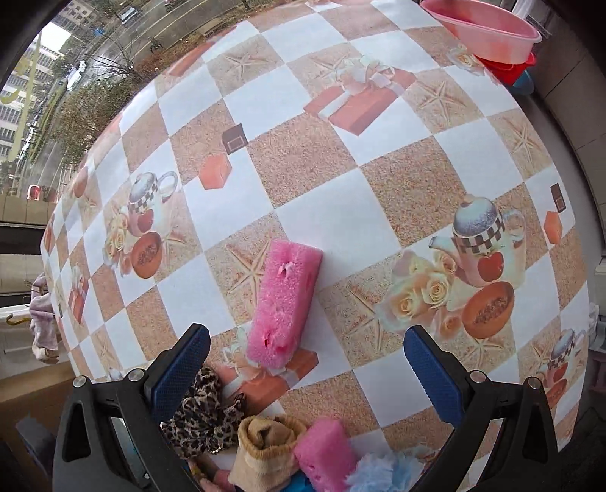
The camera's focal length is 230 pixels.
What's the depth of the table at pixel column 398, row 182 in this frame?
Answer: I'd estimate 14.5 cm.
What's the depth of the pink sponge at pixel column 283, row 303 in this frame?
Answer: I'd estimate 11.4 cm.
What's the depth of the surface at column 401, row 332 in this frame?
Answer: I'd estimate 14.6 cm.
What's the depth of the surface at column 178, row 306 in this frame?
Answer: I'd estimate 17.9 cm.
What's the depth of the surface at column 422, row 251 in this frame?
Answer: I'd estimate 14.3 cm.
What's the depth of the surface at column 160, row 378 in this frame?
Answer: I'd estimate 6.4 cm.
